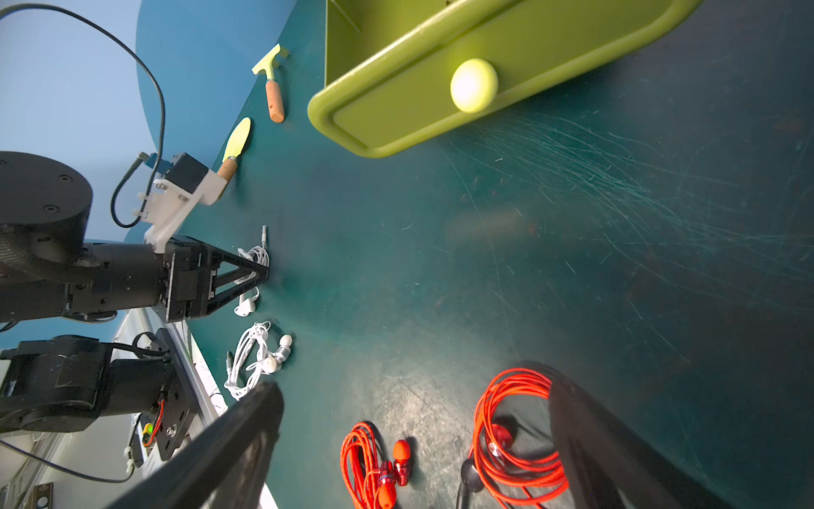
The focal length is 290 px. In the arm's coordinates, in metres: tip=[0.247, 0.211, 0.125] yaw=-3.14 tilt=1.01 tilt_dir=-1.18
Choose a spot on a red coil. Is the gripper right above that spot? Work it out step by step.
Red coil: pixel (482, 423)
Spot straight below the gripper: (496, 397)
Offset right in the image ≈ -0.011 m
Offset up in the image ≈ -0.013 m
Image right, in the arm's axes = (cos(yaw), sin(yaw)) = (cos(-3.14), sin(-3.14)) = (-1.000, -0.002)
Image up, in the arm's axes = (-sin(yaw), cos(yaw)) = (0.002, -1.000)
Move = offset right · image right + offset up · image up = -0.011 · (-1.000, -0.002) + (-0.013) · (0.002, -1.000) = (0.011, 0.013) m
Target = tip + move = (0.247, 0.211) + (0.011, 0.013) = (0.258, 0.224) m
Length of the move = √(0.011² + 0.013²) = 0.017 m
Lined up (within 0.02 m)? 0.017 < 0.02, so yes
